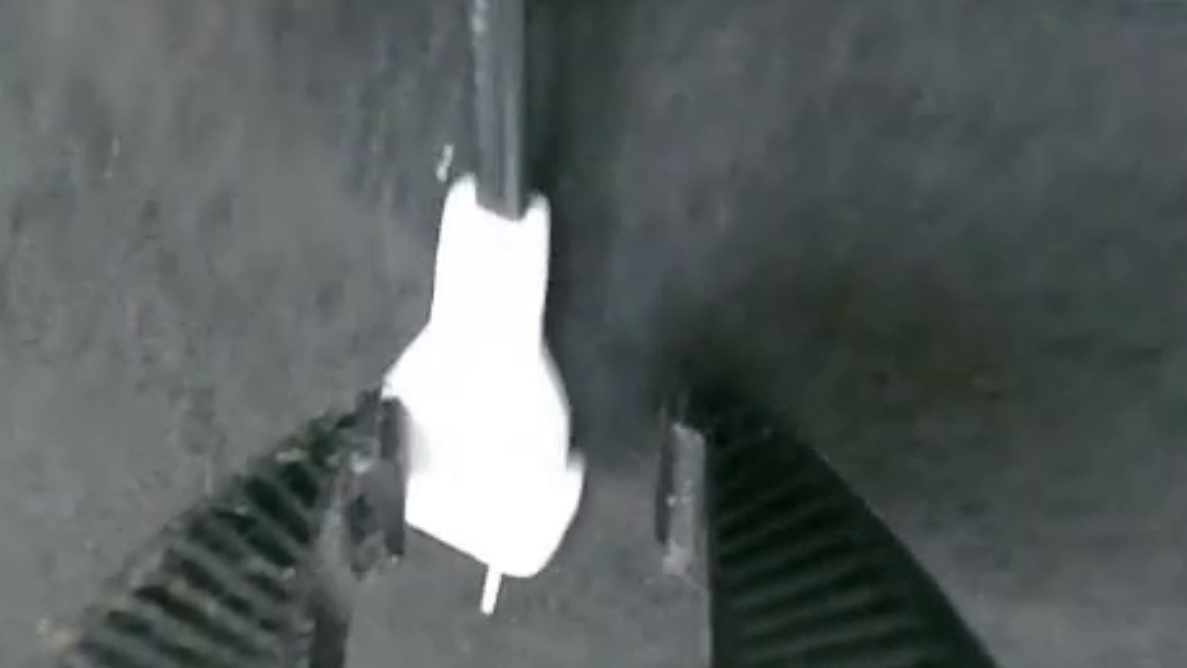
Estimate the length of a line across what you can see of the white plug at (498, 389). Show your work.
True span ~ 1.7 cm
Endpoints: (397, 404), (562, 381)
Span in pixels = sqrt((562 - 397)**2 + (404 - 381)**2) = 167 px
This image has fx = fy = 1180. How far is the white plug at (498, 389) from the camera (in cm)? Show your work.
Depth = focal length * true span / span in pixels = 1180 * 1.7 / 167 = 12.0 cm
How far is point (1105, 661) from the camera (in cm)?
12.8
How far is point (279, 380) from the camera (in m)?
0.132
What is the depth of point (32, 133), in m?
0.118
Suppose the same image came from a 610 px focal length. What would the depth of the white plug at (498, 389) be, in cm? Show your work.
Depth = focal length * true span / span in pixels = 610 * 1.7 / 167 = 6.2 cm
